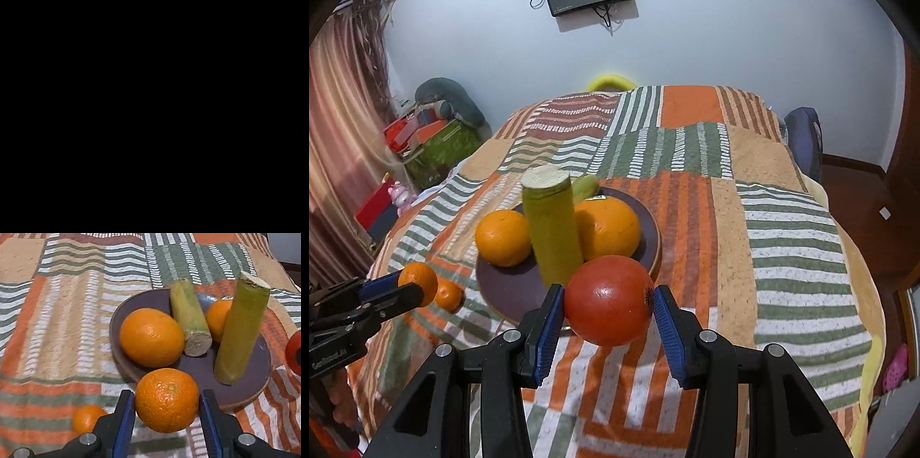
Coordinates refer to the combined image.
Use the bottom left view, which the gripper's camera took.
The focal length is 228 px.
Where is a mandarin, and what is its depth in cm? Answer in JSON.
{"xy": [166, 398], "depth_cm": 11.0}
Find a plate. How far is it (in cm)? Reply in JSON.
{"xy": [246, 392], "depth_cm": 21.9}
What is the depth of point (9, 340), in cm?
21.1
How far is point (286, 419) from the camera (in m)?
0.22
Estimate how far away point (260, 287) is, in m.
0.18
